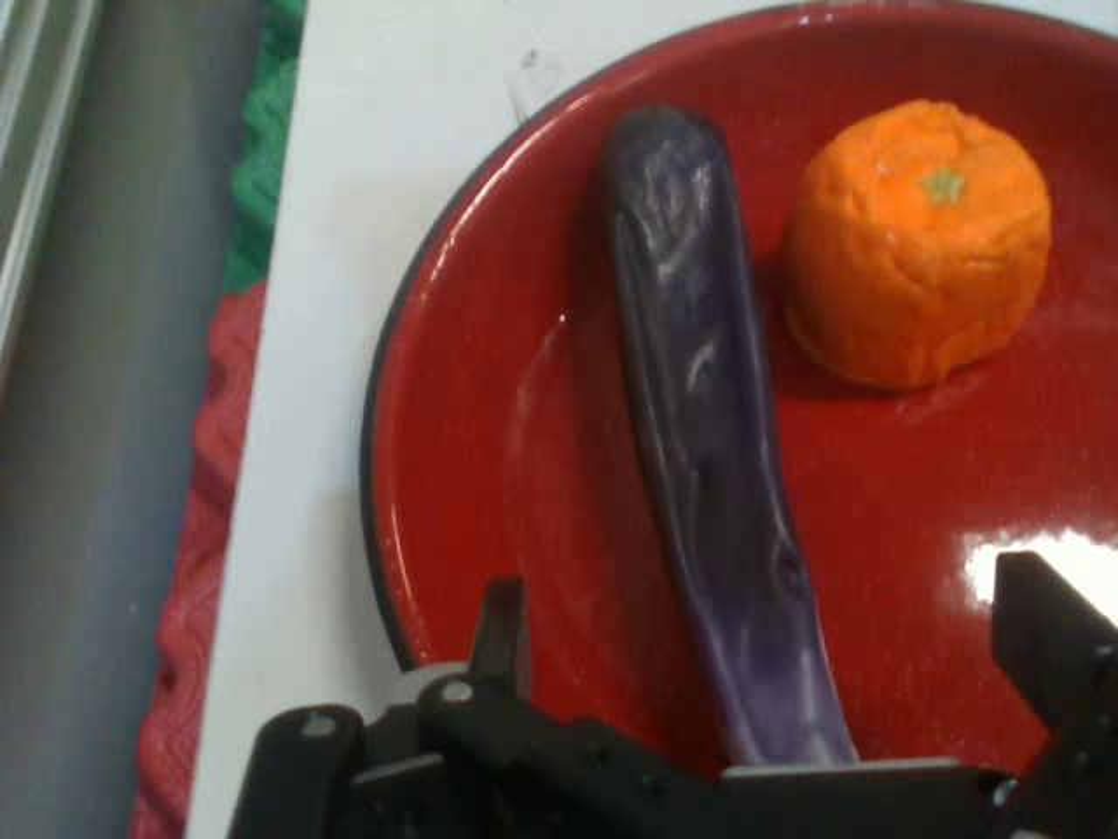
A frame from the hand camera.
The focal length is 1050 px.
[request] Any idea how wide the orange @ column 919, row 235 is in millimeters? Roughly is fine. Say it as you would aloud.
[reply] Sixty millimetres
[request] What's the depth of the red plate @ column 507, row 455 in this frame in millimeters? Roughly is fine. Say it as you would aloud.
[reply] Two hundred seventy millimetres
